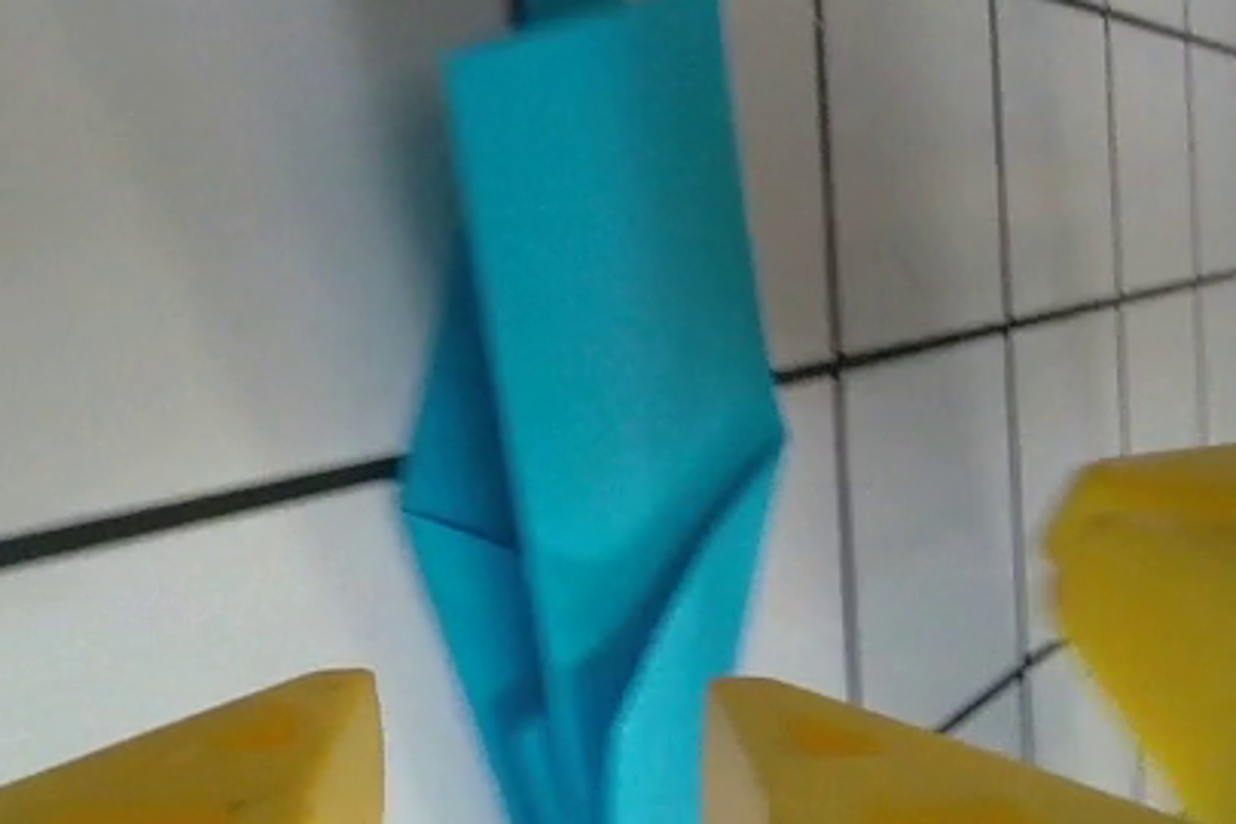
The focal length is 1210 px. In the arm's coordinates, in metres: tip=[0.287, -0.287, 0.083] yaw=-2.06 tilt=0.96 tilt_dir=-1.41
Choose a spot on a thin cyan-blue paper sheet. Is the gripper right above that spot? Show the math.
Thin cyan-blue paper sheet: pixel (590, 471)
Going straight down, the gripper lands at: (71, 605)
Gap right in the picture ≈ 0.079 m
Gap up in the picture ≈ 0.011 m
Picture right, in the arm's axes = (cos(yaw), sin(yaw)) = (cos(-2.06), sin(-2.06)) = (-0.470, -0.883)
Picture up, in the arm's axes = (-sin(yaw), cos(yaw)) = (0.883, -0.470)
Move = gap right × picture right + gap up × picture up = 0.079 × (-0.470, -0.883) + 0.011 × (0.883, -0.470) = (-0.027, -0.075) m
Target = tip + move = (0.287, -0.287) + (-0.027, -0.075) = (0.260, -0.362) m
Distance to move = √((-0.027)² + (-0.075)²) = 0.080 m
Lined up (within 0.02 m)? 0.080 ≥ 0.02, so no
